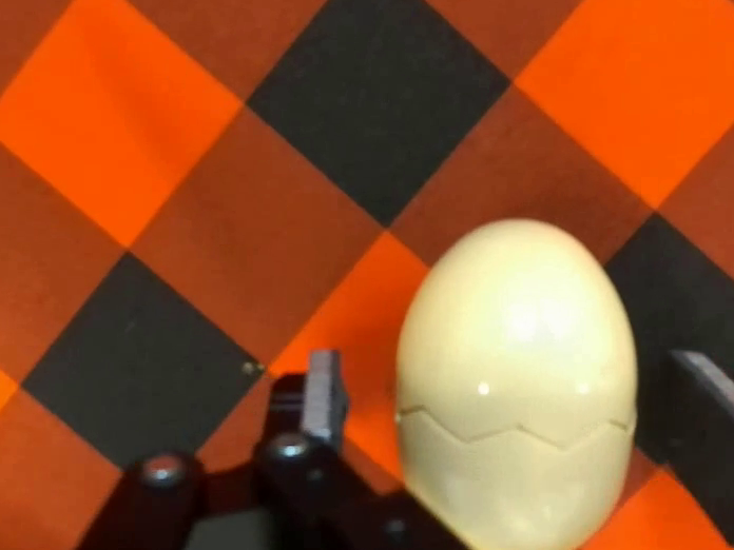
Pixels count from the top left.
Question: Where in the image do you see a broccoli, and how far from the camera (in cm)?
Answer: no broccoli visible

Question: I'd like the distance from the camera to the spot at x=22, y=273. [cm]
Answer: 16.7

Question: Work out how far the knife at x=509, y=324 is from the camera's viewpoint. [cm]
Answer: no knife visible

